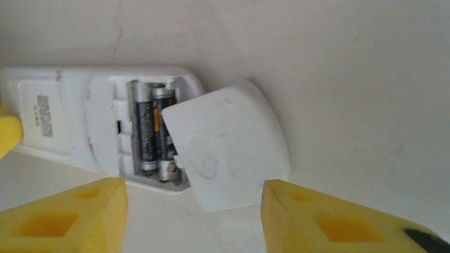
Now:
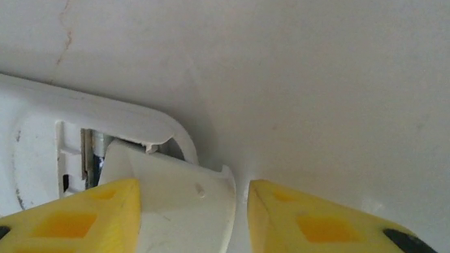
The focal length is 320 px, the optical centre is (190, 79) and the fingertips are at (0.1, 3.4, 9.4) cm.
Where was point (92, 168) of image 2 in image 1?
[135, 113]
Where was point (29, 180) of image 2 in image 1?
[96, 129]
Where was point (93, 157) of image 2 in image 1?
[135, 104]
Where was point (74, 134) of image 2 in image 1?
[122, 87]
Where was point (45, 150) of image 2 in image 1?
[105, 102]
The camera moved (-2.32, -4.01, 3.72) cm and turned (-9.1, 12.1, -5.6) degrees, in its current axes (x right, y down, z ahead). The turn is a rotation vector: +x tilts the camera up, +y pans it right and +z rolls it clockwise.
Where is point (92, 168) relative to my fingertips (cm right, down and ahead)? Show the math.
In image 1: (135, 113)
Lens distortion: small
Corrected for the turn = (135, 113) rotated by (9.1, -12.1, 5.6) degrees = (61, 53)
Disparity in y = 53 − 168 = -115 px
Pixels from centre = 53 − 79 = -26 px
Depth = (focal length × move down − pixels from centre × move ahead) / disparity = (320 × (-4.01) − (-26) × 3.72) / (-115) = (-1283.2 − (-96.72)) / (-115) = -1186.48 / (-115) = 10.3 cm
Right of the camera = (x − centre x) × depth / focal length = (92 − 190) × 10.3 / 320 = -3.2 cm
Down from the camera = (y − centre y) × depth / focal length = (168 − 79) × 10.3 / 320 = 2.9 cm
From the fingertips = (right, down, depth) − fingertips = (-3.2, 2.9, 10.3) − (0.1, 3.4, 9.4) = (-3.3, -0.5, 0.9) cm
Is that point where the fingertips would close? maybe
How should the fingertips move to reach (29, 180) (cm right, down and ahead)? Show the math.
In image 1: (96, 129)
Lens distortion: small
Corrected for the turn = (96, 129) rotated by (9.1, -12.1, 5.6) degrees = (16, 66)
Disparity in y = 66 − 180 = -114 px
Pixels from centre = 66 − 79 = -13 px
Depth = (focal length × move down − pixels from centre × move ahead) / disparity = (320 × (-4.01) − (-13) × 3.72) / (-114) = (-1283.2 − (-48.36)) / (-114) = -1234.84 / (-114) = 10.8 cm
Right of the camera = (x − centre x) × depth / focal length = (29 − 190) × 10.8 / 320 = -5.4 cm
Down from the camera = (y − centre y) × depth / focal length = (180 − 79) × 10.8 / 320 = 3.4 cm
From the fingertips = (right, down, depth) − fingertips = (-5.4, 3.4, 10.8) − (0.1, 3.4, 9.4) = (-5.5, 0.0, 1.4) cm
Is that point where the fingertips would close? no
